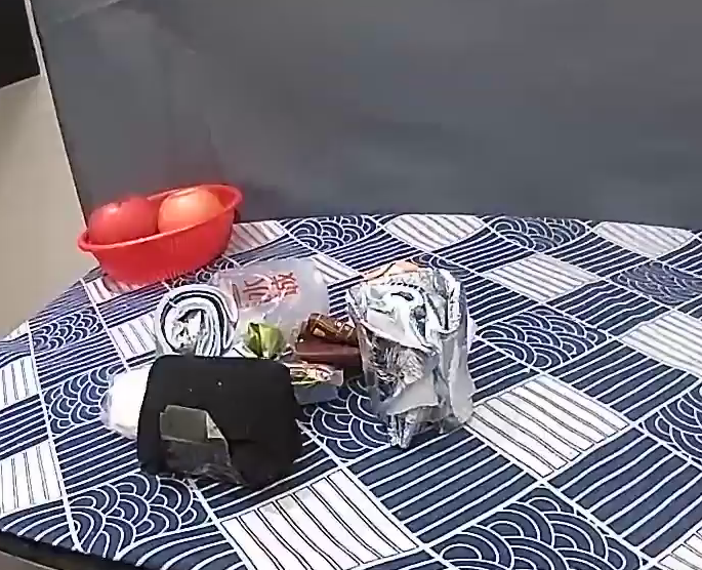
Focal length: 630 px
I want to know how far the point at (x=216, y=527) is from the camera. 336 mm, roughly.
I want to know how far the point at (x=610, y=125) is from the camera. 648 mm, roughly.
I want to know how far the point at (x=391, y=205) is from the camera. 770 mm, roughly.
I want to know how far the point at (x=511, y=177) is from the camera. 713 mm, roughly.
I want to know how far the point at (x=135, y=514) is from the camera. 354 mm, roughly.
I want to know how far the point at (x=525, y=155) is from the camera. 694 mm, roughly.
